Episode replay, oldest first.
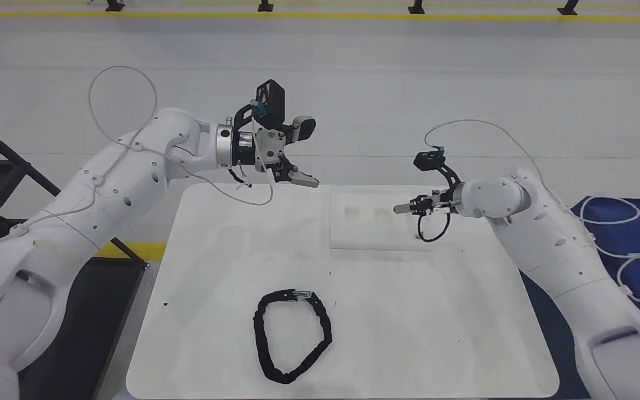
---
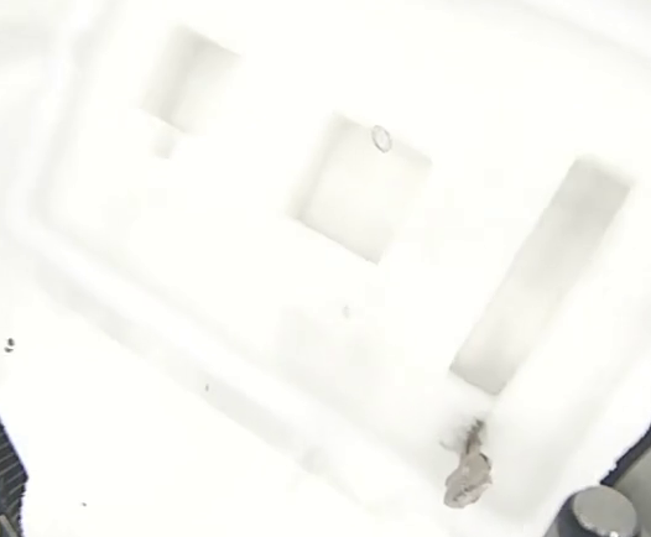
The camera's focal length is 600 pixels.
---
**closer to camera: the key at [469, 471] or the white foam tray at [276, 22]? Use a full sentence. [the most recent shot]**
For the key at [469, 471] versus the white foam tray at [276, 22], closer to the camera is the key.

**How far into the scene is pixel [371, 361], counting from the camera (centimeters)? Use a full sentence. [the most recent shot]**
Looking through the camera, pixel [371, 361] is about 25.3 cm away.

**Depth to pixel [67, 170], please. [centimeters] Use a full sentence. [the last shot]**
From where the picture was taken, pixel [67, 170] is about 29.4 cm away.

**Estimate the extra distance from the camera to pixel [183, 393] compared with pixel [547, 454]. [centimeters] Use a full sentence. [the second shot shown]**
The extra depth of pixel [183, 393] over pixel [547, 454] is 8.2 cm.

